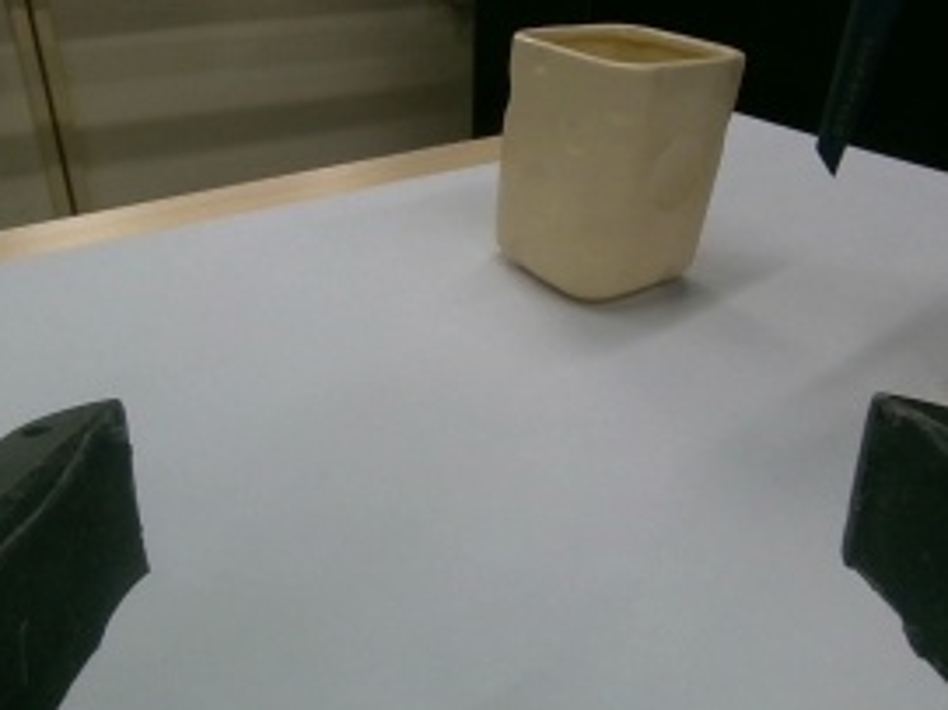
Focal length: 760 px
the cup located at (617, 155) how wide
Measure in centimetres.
10.0 centimetres.

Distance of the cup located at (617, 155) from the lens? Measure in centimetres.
31.3 centimetres.

